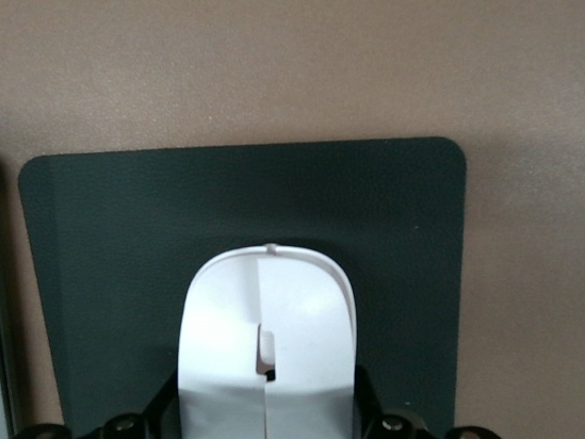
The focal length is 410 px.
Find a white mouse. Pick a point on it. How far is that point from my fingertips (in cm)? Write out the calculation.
Where the fingertips would meet: pixel (270, 399), depth ≈ 16.4 cm
White mouse: pixel (267, 334), depth ≈ 12.3 cm
Ahead = object depth − fingertip depth = 12.3 − 16.4 = -4.1 cm
Right of the fingertips ≈ 0.2 cm
Down from the fingertips ≈ -3.5 cm
Total distance = √(ahead² + right² + down²) = √((-4.1)² + 0.2² + (-3.5)²) = 5.4 cm
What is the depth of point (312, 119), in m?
0.145
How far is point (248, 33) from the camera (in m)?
0.138
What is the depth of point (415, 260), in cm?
15.6
